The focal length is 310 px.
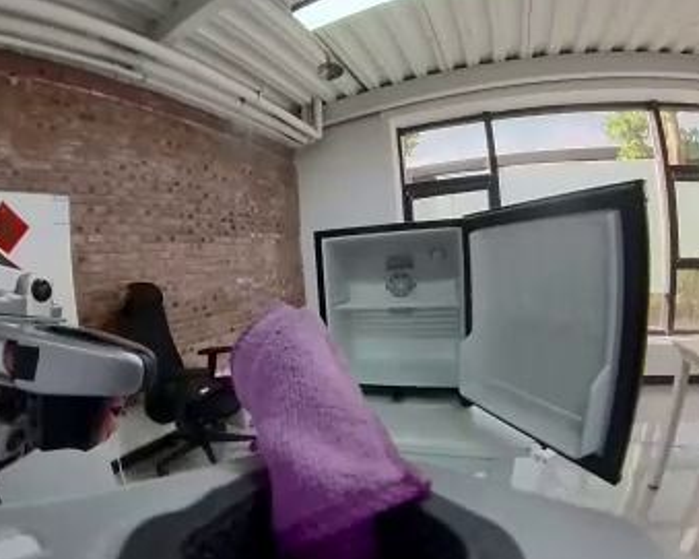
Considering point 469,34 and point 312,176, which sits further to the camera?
point 312,176

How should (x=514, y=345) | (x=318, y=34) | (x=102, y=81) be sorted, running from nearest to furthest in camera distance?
(x=514, y=345)
(x=102, y=81)
(x=318, y=34)

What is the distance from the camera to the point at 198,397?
58.25 inches

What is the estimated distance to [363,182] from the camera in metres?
3.113

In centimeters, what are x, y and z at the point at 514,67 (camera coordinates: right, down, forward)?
(141.3, -182.4, 225.9)

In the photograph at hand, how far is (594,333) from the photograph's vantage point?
0.395m

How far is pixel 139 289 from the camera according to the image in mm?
1518

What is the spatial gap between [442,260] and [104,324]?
1802 mm

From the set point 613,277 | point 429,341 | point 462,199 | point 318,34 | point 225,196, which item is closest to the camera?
point 613,277

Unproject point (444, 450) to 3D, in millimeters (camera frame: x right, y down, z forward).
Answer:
(203, 354, 585)

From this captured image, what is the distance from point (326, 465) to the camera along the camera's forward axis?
0.241 ft

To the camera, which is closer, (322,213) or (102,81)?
(102,81)

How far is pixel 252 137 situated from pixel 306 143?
59.7cm

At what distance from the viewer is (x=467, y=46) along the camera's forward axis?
6.981ft

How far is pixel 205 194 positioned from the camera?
7.290ft

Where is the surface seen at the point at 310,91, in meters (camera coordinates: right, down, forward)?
(-0.359, -1.828, 2.795)

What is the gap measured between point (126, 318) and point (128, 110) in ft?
4.434

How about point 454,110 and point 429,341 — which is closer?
point 429,341

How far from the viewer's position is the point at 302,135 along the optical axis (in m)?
2.928

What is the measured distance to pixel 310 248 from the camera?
3387 millimetres

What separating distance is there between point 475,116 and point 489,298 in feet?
9.359

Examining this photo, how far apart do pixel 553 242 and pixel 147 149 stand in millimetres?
2258

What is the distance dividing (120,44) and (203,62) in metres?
0.764
